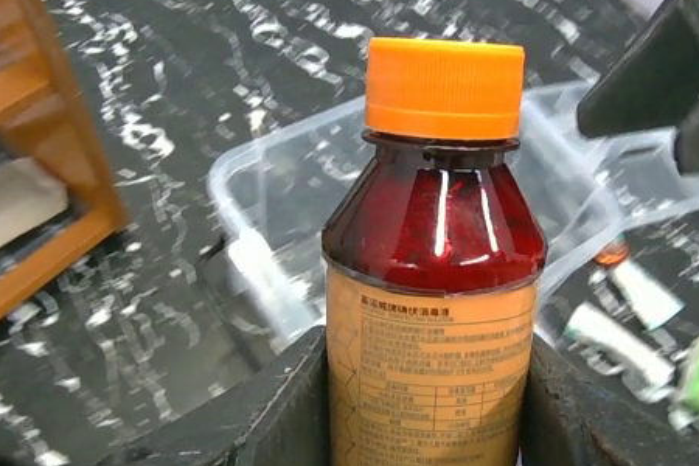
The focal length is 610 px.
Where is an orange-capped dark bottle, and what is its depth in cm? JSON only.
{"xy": [435, 250], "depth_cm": 10.3}
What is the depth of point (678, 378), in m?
0.478
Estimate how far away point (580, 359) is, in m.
0.470
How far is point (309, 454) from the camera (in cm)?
11.3
